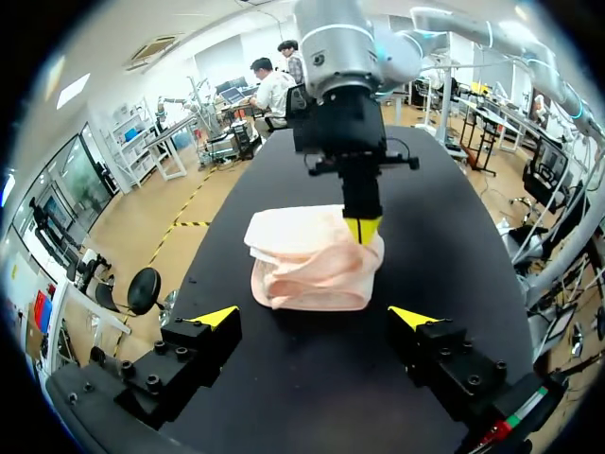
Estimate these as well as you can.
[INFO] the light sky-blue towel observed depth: No light sky-blue towel visible.
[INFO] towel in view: True.
